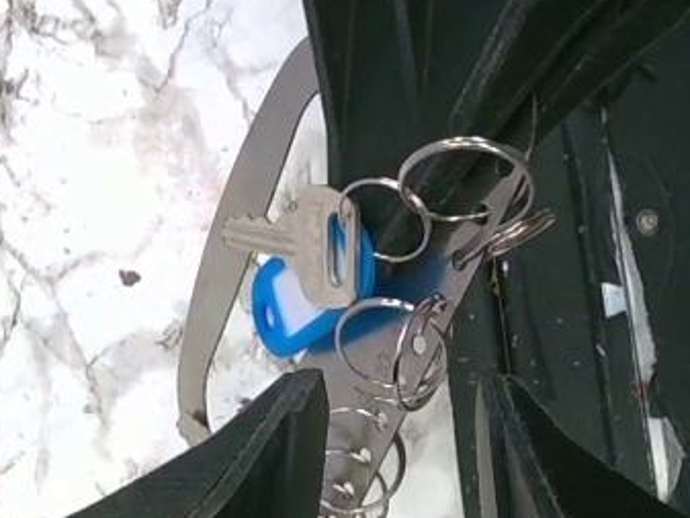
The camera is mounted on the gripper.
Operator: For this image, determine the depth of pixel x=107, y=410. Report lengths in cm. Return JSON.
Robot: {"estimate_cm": 36.5}
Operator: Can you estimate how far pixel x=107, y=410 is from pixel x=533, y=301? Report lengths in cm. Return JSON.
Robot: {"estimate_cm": 20.1}
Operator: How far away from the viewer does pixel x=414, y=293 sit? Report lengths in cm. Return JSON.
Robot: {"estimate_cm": 15.9}
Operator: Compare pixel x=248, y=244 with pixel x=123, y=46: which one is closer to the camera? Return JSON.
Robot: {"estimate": "pixel x=248, y=244"}
